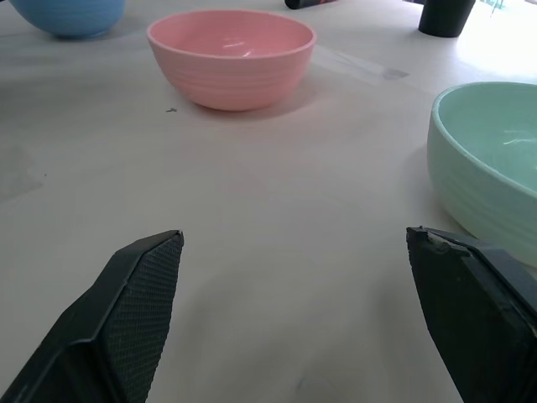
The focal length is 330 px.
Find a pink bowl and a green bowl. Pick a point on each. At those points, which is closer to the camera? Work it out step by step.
Pink bowl: pixel (193, 45), depth ≈ 28.6 cm
Green bowl: pixel (485, 185), depth ≈ 13.2 cm
Depths: 13.2 < 28.6
Closer to the camera: green bowl
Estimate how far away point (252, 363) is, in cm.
10.8
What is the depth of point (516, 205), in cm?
12.5
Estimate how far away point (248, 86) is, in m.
0.231
